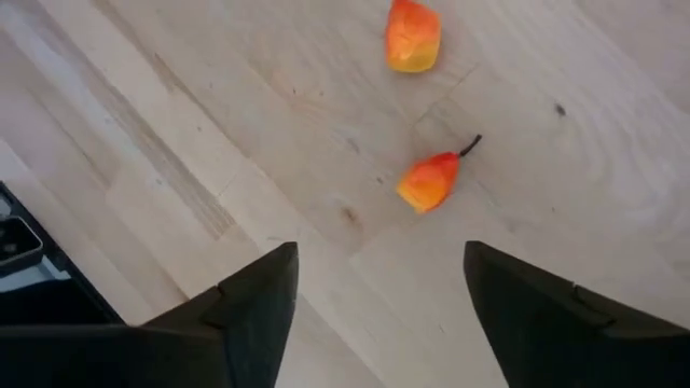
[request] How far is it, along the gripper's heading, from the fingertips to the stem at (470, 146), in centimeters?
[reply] 9.0 centimeters.
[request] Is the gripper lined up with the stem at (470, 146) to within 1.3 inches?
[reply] No.
